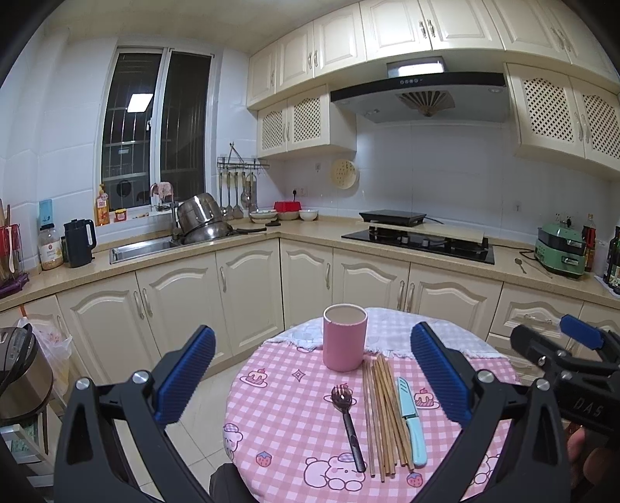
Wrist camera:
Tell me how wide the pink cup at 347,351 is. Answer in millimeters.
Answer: 76
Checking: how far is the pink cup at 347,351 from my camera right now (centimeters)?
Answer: 40.7
